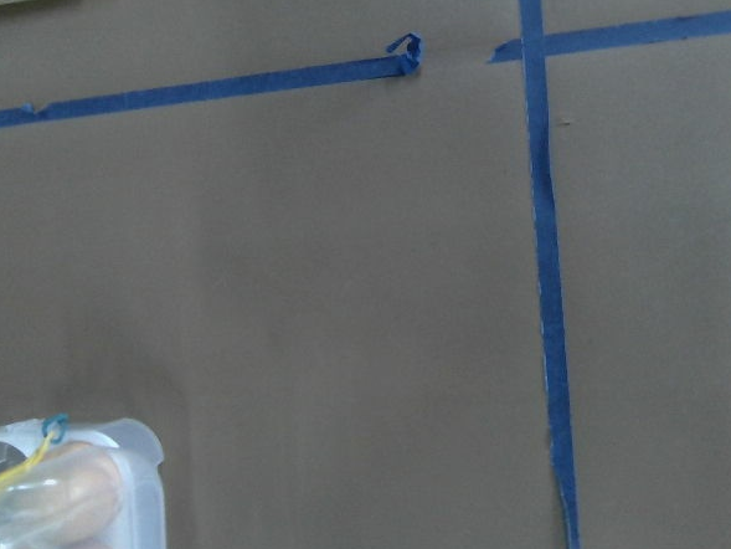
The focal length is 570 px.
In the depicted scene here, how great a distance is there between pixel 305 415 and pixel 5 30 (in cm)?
27.1

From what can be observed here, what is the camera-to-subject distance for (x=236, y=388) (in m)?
0.292

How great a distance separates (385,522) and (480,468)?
0.053 meters

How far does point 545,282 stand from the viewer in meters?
0.263

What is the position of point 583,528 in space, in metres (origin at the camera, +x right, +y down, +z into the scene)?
(0.098, 0.114, 0.259)

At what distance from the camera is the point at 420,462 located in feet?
0.898

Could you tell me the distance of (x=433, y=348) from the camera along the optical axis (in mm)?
273

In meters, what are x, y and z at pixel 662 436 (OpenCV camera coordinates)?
(0.131, 0.072, 0.253)

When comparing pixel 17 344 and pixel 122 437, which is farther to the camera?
pixel 17 344

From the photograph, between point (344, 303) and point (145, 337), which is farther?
point (145, 337)

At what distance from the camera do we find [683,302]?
251 mm

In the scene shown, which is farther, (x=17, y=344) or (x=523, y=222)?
(x=17, y=344)

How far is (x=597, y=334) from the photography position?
258mm

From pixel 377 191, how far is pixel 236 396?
0.411 feet

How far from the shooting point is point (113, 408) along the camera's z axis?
305 mm

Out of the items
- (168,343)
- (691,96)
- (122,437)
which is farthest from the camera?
(168,343)

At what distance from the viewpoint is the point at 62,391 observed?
312mm

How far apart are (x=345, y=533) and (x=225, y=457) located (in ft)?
0.232

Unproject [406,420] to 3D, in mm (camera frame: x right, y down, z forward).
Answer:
(20, 70, 275)

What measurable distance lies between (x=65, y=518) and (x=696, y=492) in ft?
0.901

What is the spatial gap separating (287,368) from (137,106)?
0.523ft

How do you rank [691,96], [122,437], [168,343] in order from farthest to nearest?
[168,343], [122,437], [691,96]

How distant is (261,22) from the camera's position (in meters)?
0.290
